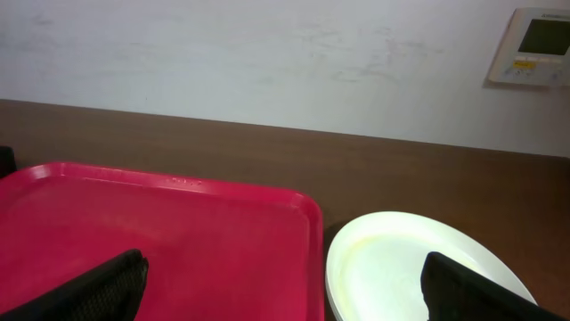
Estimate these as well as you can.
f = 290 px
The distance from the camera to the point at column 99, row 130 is 54 centimeters.
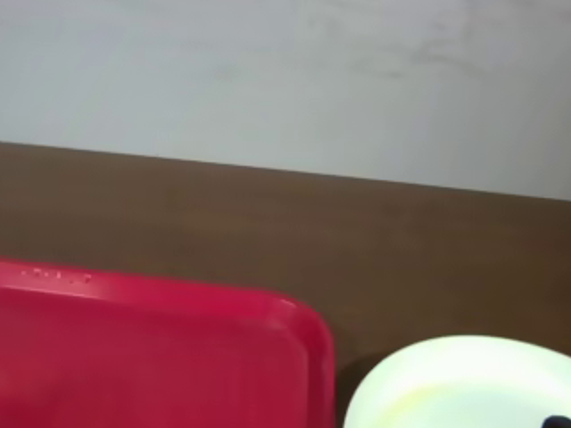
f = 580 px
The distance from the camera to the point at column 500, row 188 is 63 centimeters.
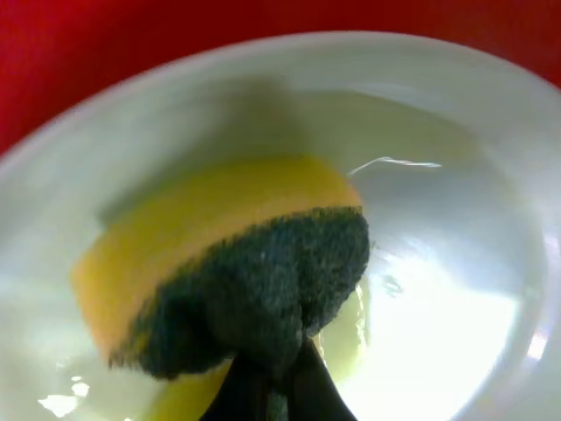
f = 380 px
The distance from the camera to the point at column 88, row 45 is 7 centimeters.
